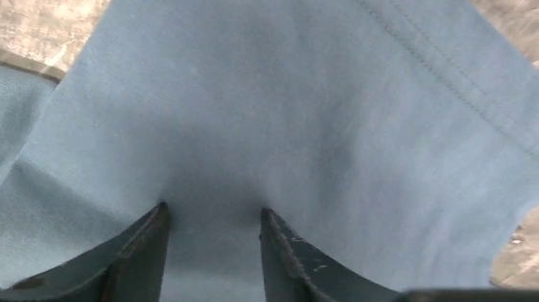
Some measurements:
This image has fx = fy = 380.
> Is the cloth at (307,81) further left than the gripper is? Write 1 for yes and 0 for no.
0
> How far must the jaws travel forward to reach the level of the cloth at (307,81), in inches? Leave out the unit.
1.2
